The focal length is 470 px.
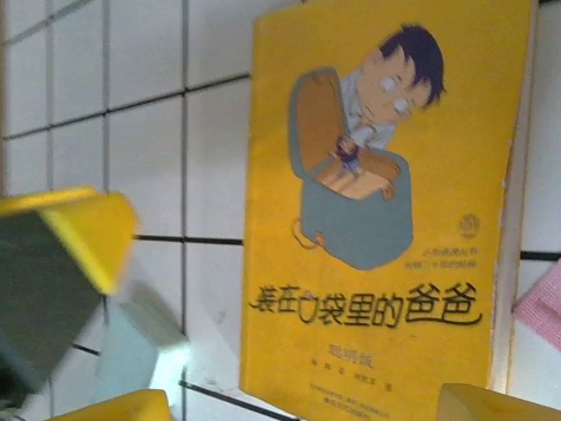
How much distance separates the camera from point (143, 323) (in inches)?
12.59

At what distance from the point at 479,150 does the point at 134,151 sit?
25.9cm

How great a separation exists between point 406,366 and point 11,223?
158 mm

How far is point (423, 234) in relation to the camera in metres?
0.194

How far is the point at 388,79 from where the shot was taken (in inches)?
8.18

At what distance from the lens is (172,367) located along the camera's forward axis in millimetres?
307

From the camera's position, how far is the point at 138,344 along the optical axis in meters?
0.311

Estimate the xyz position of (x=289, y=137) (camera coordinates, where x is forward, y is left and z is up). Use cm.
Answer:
(24.4, -0.5, 3.8)

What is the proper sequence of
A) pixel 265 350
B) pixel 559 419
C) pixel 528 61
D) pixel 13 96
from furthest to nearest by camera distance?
pixel 13 96 → pixel 265 350 → pixel 528 61 → pixel 559 419

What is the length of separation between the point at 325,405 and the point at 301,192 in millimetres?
106

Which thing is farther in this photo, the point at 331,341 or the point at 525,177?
the point at 331,341

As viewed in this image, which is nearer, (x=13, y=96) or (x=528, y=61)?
(x=528, y=61)

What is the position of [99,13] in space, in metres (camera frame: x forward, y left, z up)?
(0.394, 0.148, 0.161)

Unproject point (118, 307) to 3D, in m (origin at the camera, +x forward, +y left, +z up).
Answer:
(0.335, 0.117, -0.070)

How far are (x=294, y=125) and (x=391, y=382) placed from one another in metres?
0.133

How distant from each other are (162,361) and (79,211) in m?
0.177

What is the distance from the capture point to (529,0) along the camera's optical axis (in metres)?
0.171

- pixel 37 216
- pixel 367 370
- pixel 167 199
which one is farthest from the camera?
pixel 167 199

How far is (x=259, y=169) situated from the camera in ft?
0.843

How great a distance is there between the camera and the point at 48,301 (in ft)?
0.471

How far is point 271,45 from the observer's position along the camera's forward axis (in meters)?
0.255

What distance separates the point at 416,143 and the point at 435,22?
0.161 feet

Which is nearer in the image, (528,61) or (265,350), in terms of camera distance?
(528,61)
